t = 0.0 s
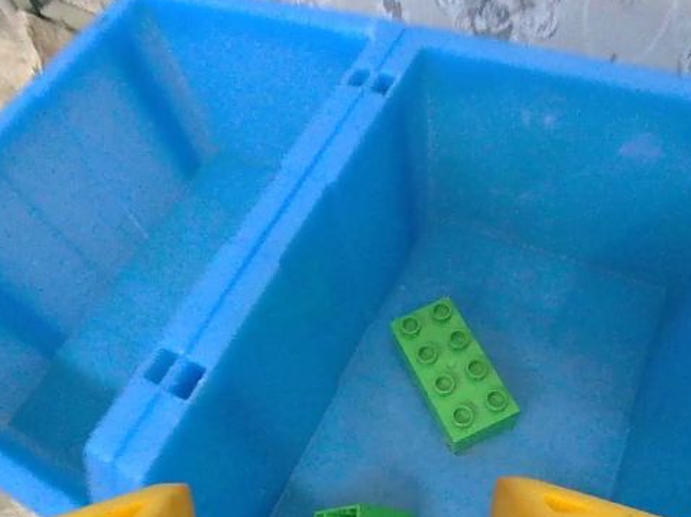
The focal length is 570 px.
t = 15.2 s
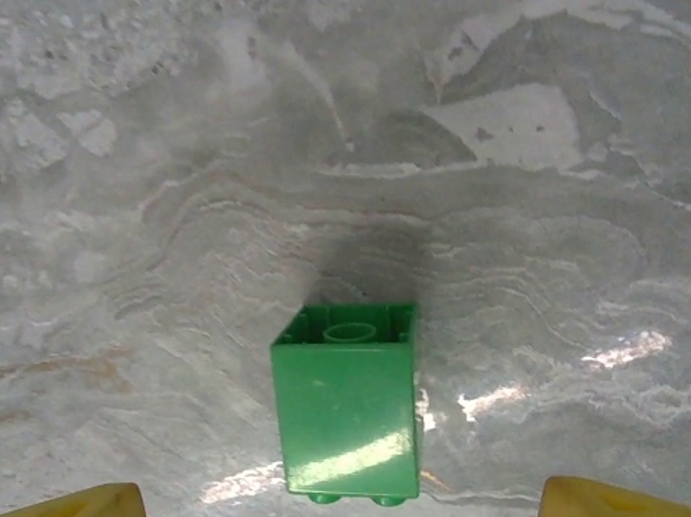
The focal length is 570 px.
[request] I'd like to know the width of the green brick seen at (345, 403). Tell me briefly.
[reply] About 3 cm, judging by the image.
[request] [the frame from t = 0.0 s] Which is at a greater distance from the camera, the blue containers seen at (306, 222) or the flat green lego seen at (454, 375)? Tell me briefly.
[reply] The flat green lego lies farther out.
